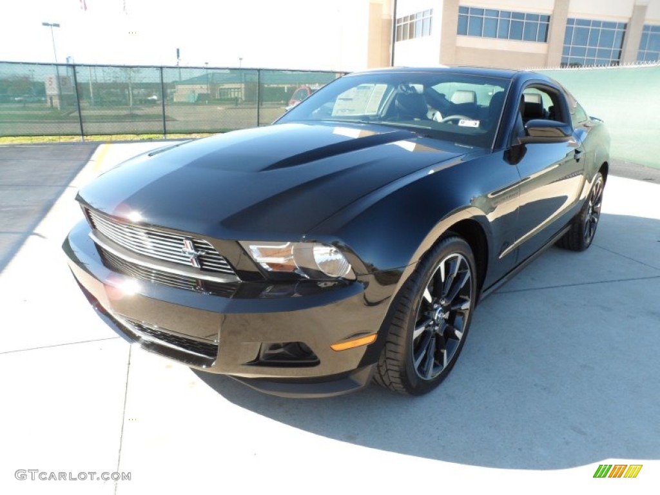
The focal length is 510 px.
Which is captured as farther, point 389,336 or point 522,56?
point 522,56

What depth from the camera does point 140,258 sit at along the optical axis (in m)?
2.21

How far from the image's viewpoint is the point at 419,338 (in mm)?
2453

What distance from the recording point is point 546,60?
38.3 m

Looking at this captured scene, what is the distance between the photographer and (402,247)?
2105 millimetres

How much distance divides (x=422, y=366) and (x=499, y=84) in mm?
1996

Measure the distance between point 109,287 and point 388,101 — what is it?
225cm

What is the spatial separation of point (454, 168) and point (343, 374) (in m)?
1.17

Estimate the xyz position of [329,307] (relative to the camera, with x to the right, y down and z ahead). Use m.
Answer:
(0.00, 0.22, 1.93)

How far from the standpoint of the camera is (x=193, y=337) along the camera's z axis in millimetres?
2059

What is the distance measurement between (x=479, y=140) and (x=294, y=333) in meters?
1.73

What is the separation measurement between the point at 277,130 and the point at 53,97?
459 inches

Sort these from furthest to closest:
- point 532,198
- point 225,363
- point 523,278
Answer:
point 523,278 > point 532,198 > point 225,363

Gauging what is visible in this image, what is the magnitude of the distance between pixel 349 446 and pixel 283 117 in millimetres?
2544

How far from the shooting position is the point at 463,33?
36000 mm

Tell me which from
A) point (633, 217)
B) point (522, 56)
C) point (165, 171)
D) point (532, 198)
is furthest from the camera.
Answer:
point (522, 56)

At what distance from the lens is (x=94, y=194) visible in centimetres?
251

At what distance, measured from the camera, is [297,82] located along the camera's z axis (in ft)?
49.2

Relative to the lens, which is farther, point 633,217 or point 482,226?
point 633,217

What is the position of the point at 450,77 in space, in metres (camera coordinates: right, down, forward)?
(0.83, -1.17, 3.54)

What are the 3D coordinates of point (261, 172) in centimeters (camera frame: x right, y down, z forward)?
(-31, -34, 236)

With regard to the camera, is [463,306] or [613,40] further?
[613,40]

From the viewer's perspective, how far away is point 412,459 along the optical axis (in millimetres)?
2129
